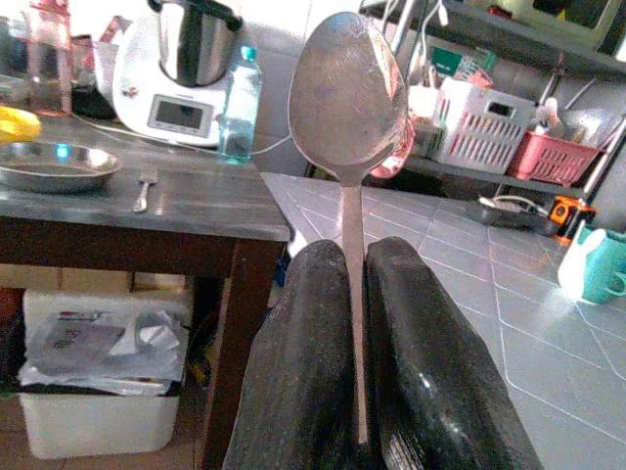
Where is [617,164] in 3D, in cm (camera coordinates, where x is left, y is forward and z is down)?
(-86.4, 111.9, -18.1)

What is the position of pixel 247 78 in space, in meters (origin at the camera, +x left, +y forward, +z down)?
(0.130, 0.778, -0.296)

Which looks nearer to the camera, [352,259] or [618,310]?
[352,259]

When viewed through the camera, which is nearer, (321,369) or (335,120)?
(321,369)

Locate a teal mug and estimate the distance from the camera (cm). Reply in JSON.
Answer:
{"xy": [599, 266], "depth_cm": 53.2}

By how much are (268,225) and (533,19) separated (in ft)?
2.82

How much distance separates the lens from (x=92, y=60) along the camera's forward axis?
3.153 ft

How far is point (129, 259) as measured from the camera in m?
0.53

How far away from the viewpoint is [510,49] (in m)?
1.11

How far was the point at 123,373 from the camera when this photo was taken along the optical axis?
33.60 inches

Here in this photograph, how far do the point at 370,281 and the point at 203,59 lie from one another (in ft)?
2.98

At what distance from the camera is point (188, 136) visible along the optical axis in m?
0.84

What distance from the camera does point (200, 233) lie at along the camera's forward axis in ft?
1.70

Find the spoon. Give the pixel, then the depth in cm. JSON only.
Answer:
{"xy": [348, 89], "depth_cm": 12.9}

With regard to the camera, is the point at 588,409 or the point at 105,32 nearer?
the point at 588,409

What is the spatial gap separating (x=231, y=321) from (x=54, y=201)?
293mm

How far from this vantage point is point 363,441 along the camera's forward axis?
0.219 feet

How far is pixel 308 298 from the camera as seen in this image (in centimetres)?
7.0

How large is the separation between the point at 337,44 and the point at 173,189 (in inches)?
20.62
